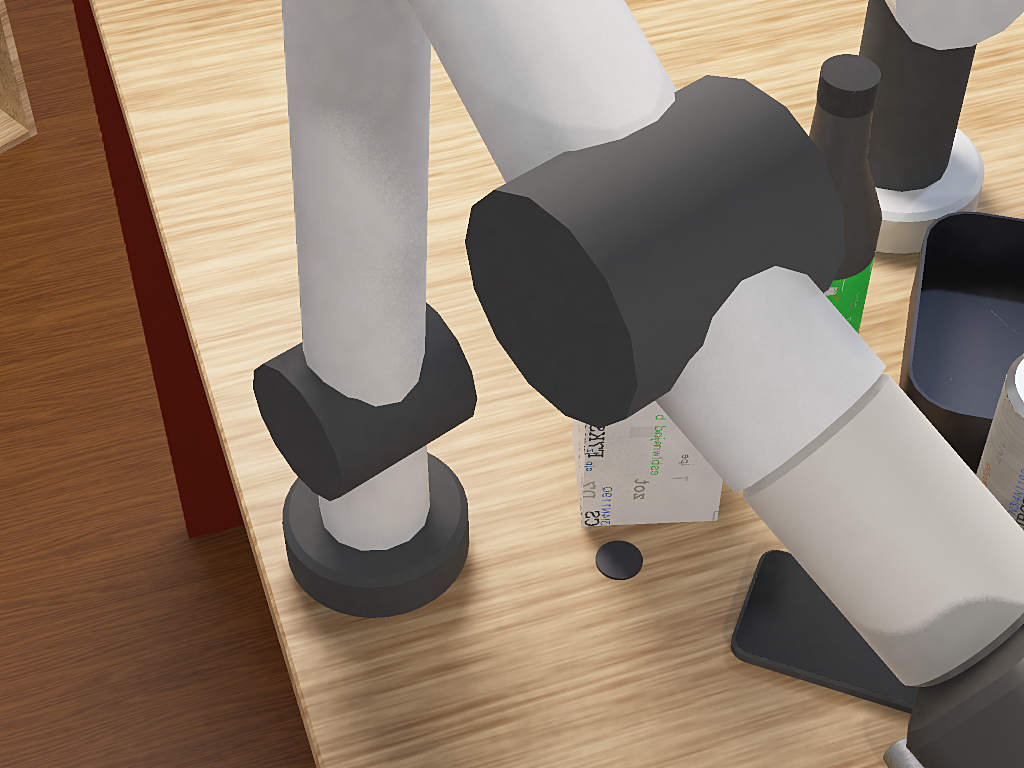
(1) What is the range offset of the spot at (95, 362) behind the spot at (965, 183)? Answer in a sentence.
Solution: How much farther the spot at (95, 362) is than the spot at (965, 183) from the camera: 101 centimeters.
(2) What is the range offset of the spot at (410, 323) behind the spot at (618, 237)? Answer in a sentence.
Solution: How much farther the spot at (410, 323) is than the spot at (618, 237) from the camera: 34 centimeters.
(3) What is the range offset of the spot at (72, 57) behind the coin seen at (619, 560)? Answer in a sentence.
Solution: How much farther the spot at (72, 57) is than the coin seen at (619, 560) from the camera: 157 centimeters.
(4) Now determine: the spot at (189, 295) or the spot at (543, 214), which is farther from the camera? Answer in a sentence.
Solution: Between the spot at (189, 295) and the spot at (543, 214), the object deeper in the scene is the spot at (189, 295).
(5) Find the real distance, not the image one, between the spot at (95, 362) and the coin seen at (619, 560). Answer in a sentence.
Solution: The real-world distance between the spot at (95, 362) and the coin seen at (619, 560) is approximately 130 centimeters.
